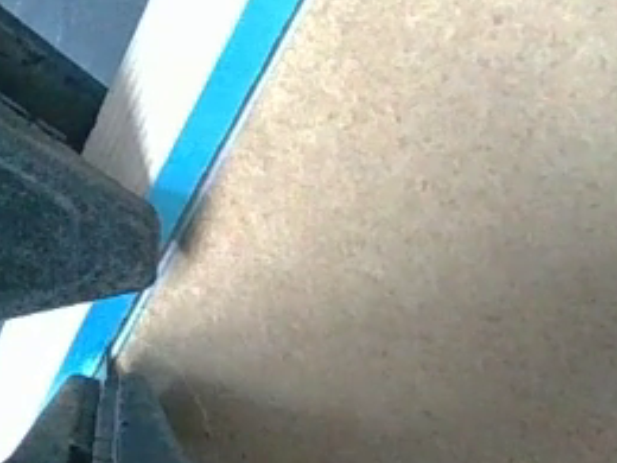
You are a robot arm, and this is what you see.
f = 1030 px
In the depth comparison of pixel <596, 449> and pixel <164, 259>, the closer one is pixel <596, 449>.
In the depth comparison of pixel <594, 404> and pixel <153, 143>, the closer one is pixel <594, 404>.
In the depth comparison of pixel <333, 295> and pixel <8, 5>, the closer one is pixel <333, 295>.
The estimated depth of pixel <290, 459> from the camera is 0.130 m.
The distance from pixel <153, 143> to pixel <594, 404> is 0.061 m.
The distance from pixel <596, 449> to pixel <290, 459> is 0.041 m.
